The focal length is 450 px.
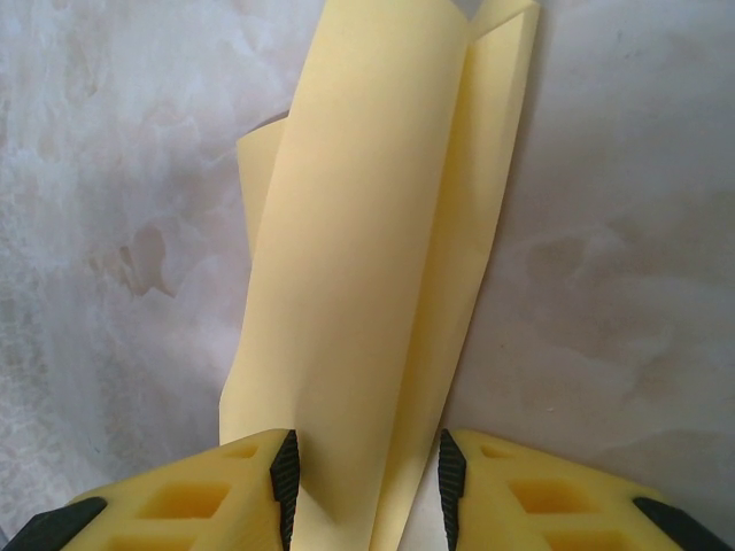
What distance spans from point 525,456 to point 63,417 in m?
0.29

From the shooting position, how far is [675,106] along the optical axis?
0.206 feet

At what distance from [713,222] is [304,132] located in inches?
2.95

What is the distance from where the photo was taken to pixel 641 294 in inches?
2.69

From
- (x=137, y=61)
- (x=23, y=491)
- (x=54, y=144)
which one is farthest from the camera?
(x=23, y=491)

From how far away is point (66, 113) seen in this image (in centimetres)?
20.7

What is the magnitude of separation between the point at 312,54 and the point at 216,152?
52 millimetres

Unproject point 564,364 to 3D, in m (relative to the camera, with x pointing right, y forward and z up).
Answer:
(0.034, 0.077, -0.014)

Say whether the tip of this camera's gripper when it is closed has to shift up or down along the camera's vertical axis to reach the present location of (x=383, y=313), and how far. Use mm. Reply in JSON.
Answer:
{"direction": "up", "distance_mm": 29}

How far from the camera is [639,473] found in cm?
7.2

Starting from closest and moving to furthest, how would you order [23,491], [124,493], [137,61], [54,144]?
[124,493] → [137,61] → [54,144] → [23,491]

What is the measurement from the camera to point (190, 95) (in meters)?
0.14

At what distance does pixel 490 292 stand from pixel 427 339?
0.02 metres

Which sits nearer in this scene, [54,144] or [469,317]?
[469,317]

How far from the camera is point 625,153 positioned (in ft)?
0.22

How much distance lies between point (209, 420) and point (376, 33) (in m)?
0.13

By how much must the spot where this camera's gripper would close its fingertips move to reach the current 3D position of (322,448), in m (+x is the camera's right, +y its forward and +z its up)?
(-0.011, 0.009, -0.003)

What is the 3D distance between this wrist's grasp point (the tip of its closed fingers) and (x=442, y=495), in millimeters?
18

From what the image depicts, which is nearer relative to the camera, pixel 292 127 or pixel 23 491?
pixel 292 127

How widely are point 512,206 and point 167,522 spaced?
0.236ft

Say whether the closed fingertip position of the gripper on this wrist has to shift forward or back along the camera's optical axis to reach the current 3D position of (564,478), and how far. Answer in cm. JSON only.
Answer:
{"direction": "back", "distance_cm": 2.4}

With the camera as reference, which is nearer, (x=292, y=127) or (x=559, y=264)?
(x=559, y=264)

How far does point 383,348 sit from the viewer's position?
0.305 ft

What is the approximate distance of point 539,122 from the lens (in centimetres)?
7.5

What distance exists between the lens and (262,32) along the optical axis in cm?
11.5

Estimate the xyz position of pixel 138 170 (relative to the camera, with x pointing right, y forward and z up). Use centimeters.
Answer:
(-8.6, 16.8, 4.1)

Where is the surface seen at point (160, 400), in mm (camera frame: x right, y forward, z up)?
(-83, 180, -48)
